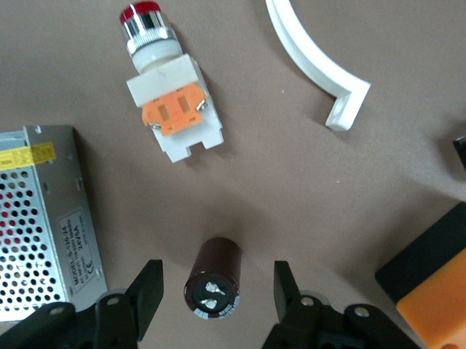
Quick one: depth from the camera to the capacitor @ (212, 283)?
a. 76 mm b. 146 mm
b. 146 mm
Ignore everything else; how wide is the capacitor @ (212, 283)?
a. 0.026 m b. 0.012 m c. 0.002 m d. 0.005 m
a. 0.026 m
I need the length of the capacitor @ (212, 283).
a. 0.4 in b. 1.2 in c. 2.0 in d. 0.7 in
c. 2.0 in
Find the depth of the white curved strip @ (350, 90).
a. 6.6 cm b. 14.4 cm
b. 14.4 cm
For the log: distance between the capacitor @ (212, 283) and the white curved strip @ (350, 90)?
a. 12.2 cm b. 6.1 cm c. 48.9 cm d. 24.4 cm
a. 12.2 cm
